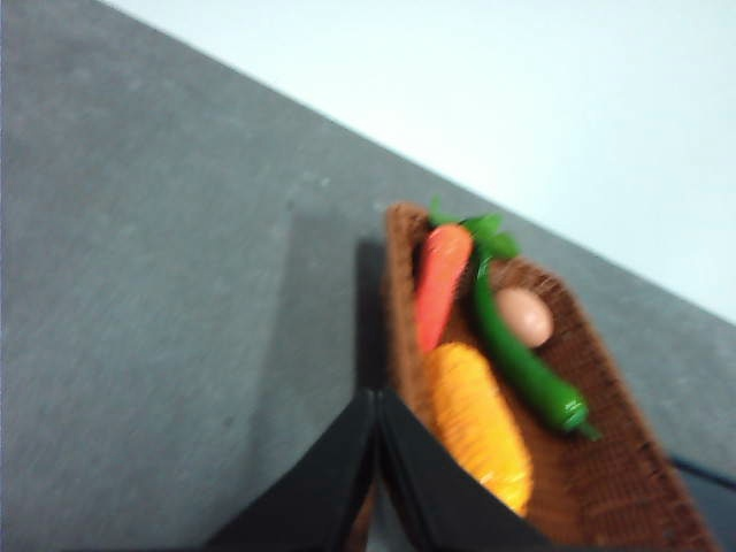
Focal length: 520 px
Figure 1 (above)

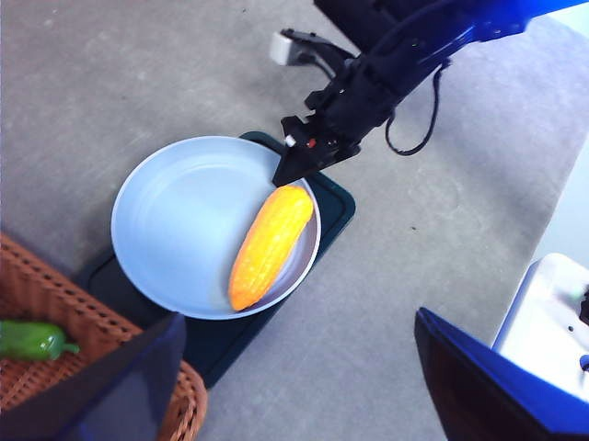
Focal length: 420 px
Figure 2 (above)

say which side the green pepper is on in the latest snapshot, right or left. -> Left
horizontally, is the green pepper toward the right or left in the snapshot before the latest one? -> Right
